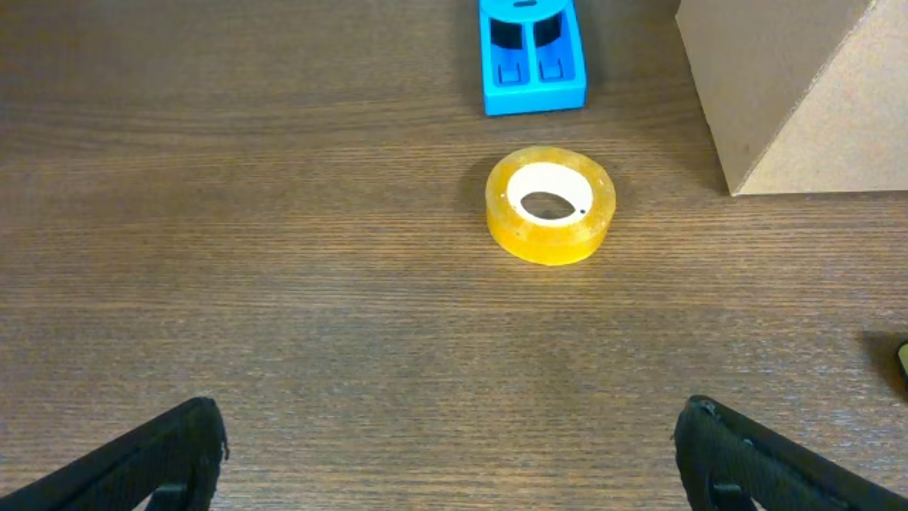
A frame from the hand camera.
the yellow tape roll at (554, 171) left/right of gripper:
right
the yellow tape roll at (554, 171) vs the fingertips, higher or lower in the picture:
higher
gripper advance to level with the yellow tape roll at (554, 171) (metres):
0.14
